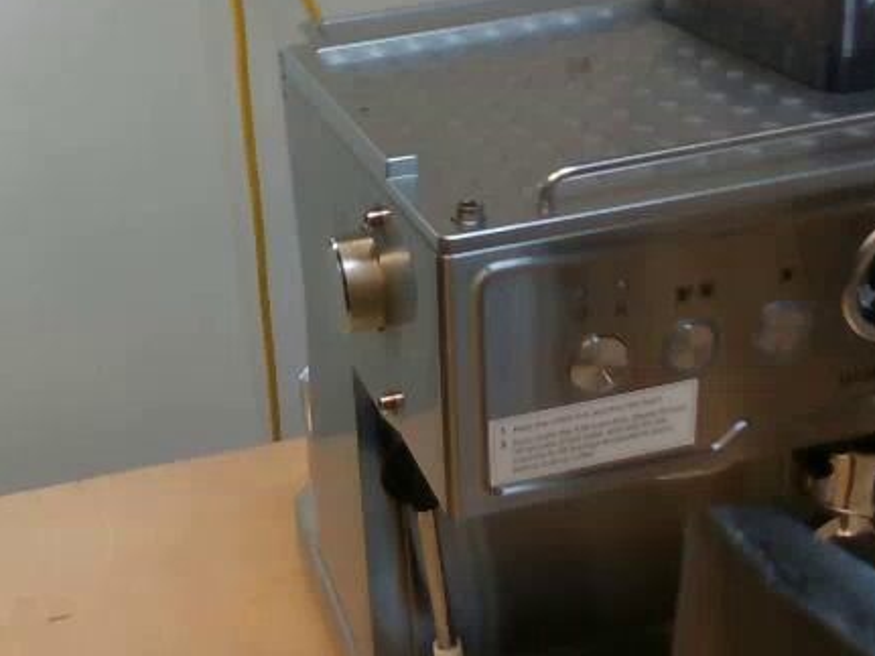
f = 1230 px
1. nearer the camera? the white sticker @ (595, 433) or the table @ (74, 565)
white sticker
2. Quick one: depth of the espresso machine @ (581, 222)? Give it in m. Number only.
0.350
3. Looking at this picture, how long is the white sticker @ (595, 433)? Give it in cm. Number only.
6.9
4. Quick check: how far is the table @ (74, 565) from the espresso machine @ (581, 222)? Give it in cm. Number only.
49.2
